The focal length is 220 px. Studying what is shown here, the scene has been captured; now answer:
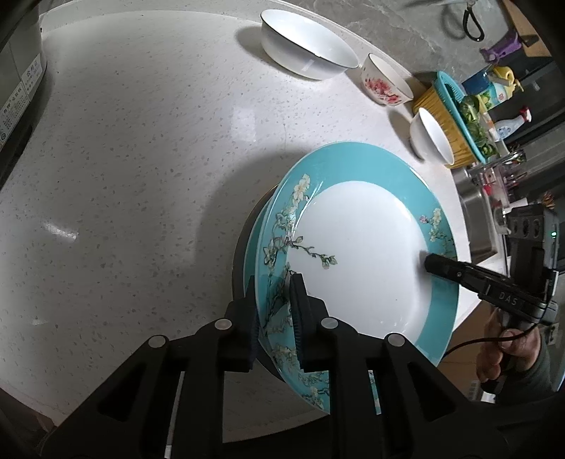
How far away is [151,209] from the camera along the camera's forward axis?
145mm

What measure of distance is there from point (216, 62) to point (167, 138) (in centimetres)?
13.6

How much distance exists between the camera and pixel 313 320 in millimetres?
80

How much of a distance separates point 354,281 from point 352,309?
0.91 inches

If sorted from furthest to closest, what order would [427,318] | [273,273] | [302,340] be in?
[427,318] > [273,273] > [302,340]

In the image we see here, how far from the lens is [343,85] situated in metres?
0.30

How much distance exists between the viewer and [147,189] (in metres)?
0.15

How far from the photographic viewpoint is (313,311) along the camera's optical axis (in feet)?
0.28

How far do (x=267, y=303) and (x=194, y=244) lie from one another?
8.1cm

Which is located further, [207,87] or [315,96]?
[315,96]

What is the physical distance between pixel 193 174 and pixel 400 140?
35.2 centimetres

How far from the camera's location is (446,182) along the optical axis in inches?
15.27

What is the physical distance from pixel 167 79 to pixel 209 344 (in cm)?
25.1

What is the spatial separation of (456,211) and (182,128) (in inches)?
21.36

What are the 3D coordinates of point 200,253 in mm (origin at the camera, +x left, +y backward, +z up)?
(58, -154, -19)

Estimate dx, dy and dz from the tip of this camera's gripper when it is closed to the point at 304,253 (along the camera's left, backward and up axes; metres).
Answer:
(-0.018, -0.018, 0.017)

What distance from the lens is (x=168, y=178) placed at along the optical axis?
156 mm

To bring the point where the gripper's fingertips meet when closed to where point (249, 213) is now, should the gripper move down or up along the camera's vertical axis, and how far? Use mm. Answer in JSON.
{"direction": "up", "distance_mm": 46}

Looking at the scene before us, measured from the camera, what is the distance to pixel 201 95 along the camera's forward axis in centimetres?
18.6

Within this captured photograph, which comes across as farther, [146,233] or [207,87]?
[207,87]

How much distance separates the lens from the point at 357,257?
172mm

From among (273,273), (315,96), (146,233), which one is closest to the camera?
(273,273)

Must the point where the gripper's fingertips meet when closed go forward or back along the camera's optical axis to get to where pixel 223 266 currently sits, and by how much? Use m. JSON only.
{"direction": "forward", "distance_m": 0.028}

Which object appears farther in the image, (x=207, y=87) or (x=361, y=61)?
(x=361, y=61)

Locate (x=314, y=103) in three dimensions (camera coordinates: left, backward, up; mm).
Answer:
(-46, -249, 162)

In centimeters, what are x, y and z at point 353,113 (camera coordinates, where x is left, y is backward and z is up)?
(-11.2, -28.1, 17.2)

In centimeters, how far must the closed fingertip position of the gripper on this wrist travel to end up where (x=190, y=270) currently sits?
6.7
